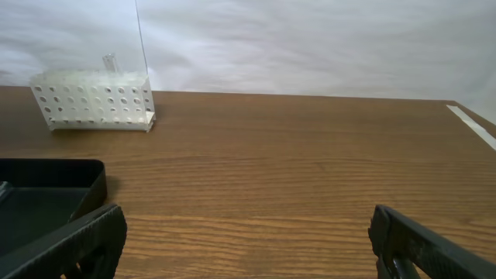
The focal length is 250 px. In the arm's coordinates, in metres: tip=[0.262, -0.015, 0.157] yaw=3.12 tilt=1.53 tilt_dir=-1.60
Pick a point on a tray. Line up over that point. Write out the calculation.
Tray: pixel (52, 188)
Where the gripper would land: below the image
Error right in the image ≈ -0.254 m
Error up in the image ≈ 0.181 m
Image right, in the arm's axes = (cos(yaw), sin(yaw)) = (cos(3.12), sin(3.12)) = (-1.000, 0.022)
Image up, in the arm's axes = (-sin(yaw), cos(yaw)) = (-0.022, -1.000)
Move = error right · image right + error up · image up = -0.254 · (-1.000, 0.022) + 0.181 · (-0.022, -1.000) = (0.250, -0.187) m
Goal = tip + move = (0.262, -0.015) + (0.250, -0.187) = (0.512, -0.202) m
Length of the move = √(0.250² + (-0.187)²) = 0.312 m
Lined up before the move (within 0.02 m)? 0.312 ≥ 0.02, so no
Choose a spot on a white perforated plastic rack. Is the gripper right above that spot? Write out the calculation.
White perforated plastic rack: pixel (88, 99)
Where the gripper would land: below the image
Error right in the image ≈ -0.272 m
Error up in the image ≈ 0.334 m
Image right, in the arm's axes = (cos(yaw), sin(yaw)) = (cos(3.12), sin(3.12)) = (-1.000, 0.022)
Image up, in the arm's axes = (-sin(yaw), cos(yaw)) = (-0.022, -1.000)
Move = error right · image right + error up · image up = -0.272 · (-1.000, 0.022) + 0.334 · (-0.022, -1.000) = (0.265, -0.340) m
Goal = tip + move = (0.262, -0.015) + (0.265, -0.340) = (0.527, -0.355) m
Length of the move = √(0.265² + (-0.340)²) = 0.431 m
Lined up (within 0.02 m)? 0.431 ≥ 0.02, so no
